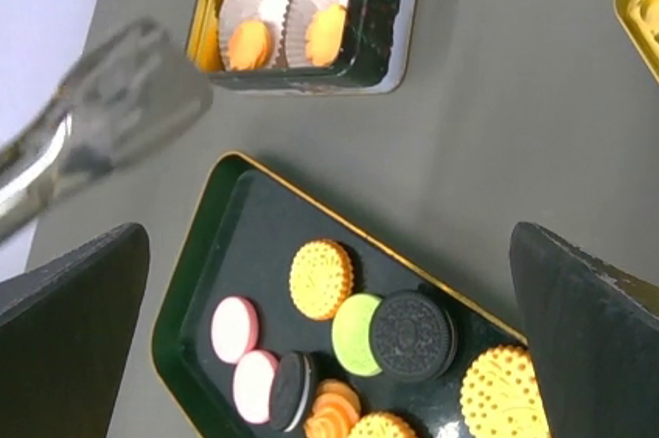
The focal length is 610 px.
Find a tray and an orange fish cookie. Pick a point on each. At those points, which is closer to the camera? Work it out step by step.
Tray: pixel (252, 221), depth: about 44.8 cm
Orange fish cookie: pixel (334, 418), depth: about 34.0 cm
Depths: 34.0 < 44.8
Answer: orange fish cookie
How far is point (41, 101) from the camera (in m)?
0.783
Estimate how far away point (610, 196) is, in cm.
27.6
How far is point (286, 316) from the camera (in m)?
0.402
